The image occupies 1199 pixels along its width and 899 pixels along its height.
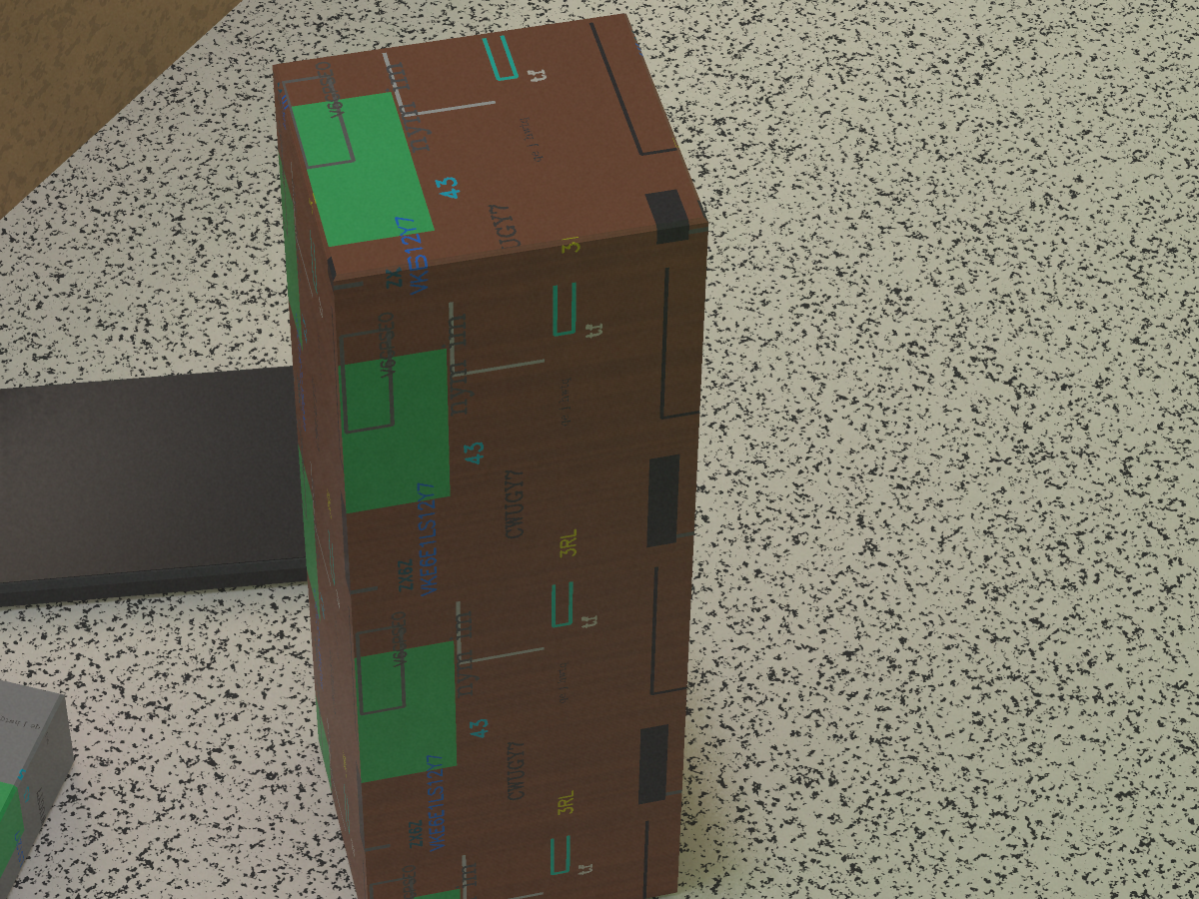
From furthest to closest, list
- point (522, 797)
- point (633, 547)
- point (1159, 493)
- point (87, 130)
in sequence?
1. point (87, 130)
2. point (1159, 493)
3. point (522, 797)
4. point (633, 547)

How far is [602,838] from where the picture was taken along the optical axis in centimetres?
80.5

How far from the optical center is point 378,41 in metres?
1.04

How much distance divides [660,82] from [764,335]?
4.21 inches

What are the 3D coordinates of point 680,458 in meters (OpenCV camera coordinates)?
(0.016, 0.002, 0.722)

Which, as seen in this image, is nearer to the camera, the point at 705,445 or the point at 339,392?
the point at 339,392

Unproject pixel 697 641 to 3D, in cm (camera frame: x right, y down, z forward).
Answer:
(2.4, 4.7, 88.1)

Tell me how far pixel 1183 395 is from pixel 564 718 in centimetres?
24.6

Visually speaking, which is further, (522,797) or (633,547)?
(522,797)

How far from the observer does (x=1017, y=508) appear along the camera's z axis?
914 millimetres

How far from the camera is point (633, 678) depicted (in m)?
0.77

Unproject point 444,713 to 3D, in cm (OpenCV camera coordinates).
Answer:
(-3.3, 5.6, 76.1)

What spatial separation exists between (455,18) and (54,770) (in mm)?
302

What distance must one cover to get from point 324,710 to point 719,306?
193 mm

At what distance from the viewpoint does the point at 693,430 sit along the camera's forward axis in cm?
71.7

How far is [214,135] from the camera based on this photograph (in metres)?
1.01

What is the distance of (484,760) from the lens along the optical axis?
2.544 feet

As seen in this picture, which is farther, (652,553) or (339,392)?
(652,553)

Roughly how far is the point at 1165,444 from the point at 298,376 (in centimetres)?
27.2

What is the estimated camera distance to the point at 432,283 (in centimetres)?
67.1

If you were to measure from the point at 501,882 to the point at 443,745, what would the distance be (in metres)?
0.05

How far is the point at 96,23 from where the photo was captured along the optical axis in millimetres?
988

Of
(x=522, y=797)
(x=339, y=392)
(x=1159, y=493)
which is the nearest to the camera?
(x=339, y=392)
